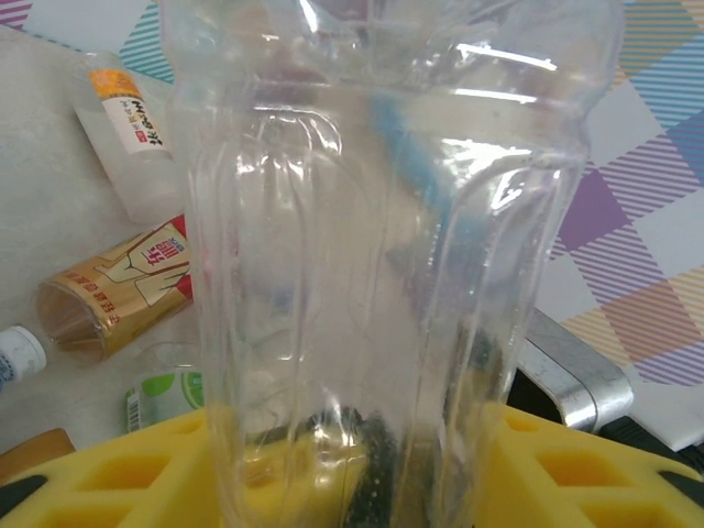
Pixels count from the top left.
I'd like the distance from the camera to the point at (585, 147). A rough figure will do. 59 cm
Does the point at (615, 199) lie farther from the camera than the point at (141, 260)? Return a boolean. True
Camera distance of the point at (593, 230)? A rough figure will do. 62 cm
